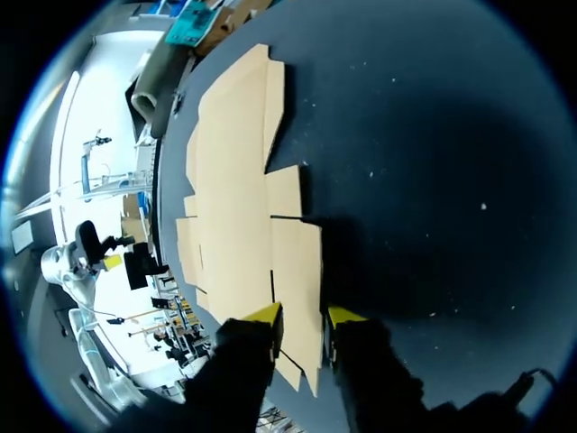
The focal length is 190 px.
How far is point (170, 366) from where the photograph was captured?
2.777 meters

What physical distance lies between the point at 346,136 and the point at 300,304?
0.128 meters

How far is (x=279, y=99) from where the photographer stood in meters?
0.135

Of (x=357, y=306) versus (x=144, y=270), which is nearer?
(x=357, y=306)

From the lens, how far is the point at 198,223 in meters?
0.278

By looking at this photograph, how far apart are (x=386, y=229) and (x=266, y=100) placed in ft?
0.507

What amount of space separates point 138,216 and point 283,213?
6.180ft

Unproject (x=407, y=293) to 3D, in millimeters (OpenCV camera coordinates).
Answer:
(63, 37, 94)

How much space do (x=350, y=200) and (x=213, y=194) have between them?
0.191 metres

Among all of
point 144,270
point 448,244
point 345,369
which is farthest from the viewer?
point 144,270

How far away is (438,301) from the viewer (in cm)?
8.2

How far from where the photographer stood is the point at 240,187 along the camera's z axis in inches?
7.30

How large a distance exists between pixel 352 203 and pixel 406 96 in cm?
7.7

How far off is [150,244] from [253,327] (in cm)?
150.5

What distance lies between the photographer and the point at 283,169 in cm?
14.4

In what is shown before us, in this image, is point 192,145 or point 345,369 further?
point 192,145

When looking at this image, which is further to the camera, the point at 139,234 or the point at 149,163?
the point at 139,234

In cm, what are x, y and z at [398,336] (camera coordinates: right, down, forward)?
(6.4, 6.9, 9.8)

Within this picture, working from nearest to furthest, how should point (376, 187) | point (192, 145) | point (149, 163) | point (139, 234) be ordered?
1. point (376, 187)
2. point (192, 145)
3. point (149, 163)
4. point (139, 234)

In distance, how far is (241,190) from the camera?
185 mm

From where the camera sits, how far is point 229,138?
0.193m

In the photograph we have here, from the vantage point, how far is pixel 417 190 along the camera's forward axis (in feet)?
0.281

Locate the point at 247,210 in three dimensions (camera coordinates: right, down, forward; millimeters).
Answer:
(-53, -20, 181)
